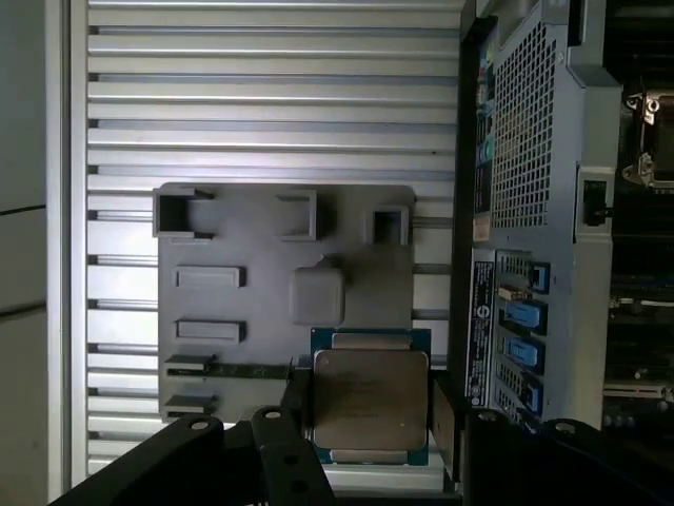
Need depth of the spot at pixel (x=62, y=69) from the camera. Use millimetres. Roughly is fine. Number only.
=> 360
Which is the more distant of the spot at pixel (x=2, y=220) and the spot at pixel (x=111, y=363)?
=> spot at pixel (x=2, y=220)
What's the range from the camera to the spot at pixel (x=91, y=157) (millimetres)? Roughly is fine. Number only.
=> 363
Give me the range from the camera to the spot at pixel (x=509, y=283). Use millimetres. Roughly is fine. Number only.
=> 307
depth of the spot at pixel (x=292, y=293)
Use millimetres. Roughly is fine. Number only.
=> 217
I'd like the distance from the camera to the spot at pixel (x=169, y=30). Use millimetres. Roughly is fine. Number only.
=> 355
